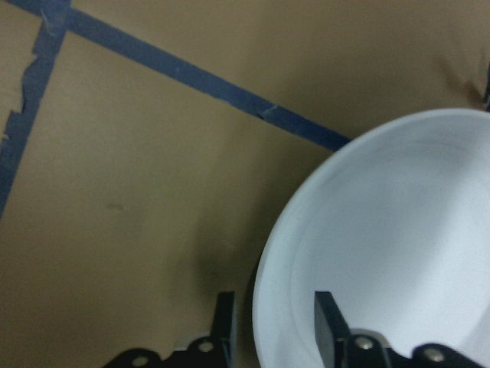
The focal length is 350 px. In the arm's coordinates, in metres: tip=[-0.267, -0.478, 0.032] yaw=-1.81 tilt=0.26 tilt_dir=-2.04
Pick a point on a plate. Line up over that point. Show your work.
Plate: at (385, 229)
Going straight down, the gripper lands at: (261, 292)
Error right in the picture ≈ 0.080 m
Error up in the picture ≈ 0.021 m
Picture right, in the arm's axes = (cos(yaw), sin(yaw)) = (cos(-1.81), sin(-1.81)) = (-0.237, -0.972)
Picture up, in the arm's axes = (-sin(yaw), cos(yaw)) = (0.972, -0.237)
Move = error right * picture right + error up * picture up = 0.080 * (-0.237, -0.972) + 0.021 * (0.972, -0.237) = (0.001, -0.083) m
New position = tip + move = (-0.267, -0.478) + (0.001, -0.083) = (-0.266, -0.561) m
Length of the move = sqrt(0.001^2 + (-0.083)^2) = 0.083 m
Lined up before the move (within 0.02 m)? 0.083 >= 0.02, so no
